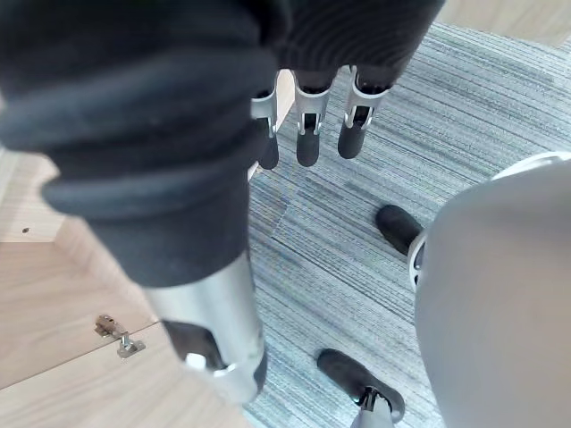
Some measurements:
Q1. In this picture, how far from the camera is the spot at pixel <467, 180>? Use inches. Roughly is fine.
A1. Close to 22 inches.

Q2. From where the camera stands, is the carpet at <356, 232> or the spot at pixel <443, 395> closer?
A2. The closer one is the spot at pixel <443, 395>.

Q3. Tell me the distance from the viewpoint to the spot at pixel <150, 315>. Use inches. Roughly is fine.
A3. 23 inches from the camera.

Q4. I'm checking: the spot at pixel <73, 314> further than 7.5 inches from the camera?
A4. yes

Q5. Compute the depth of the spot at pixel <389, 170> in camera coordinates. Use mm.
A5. It's 584 millimeters away.

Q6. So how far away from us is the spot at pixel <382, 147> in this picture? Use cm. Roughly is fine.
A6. Roughly 59 centimeters.

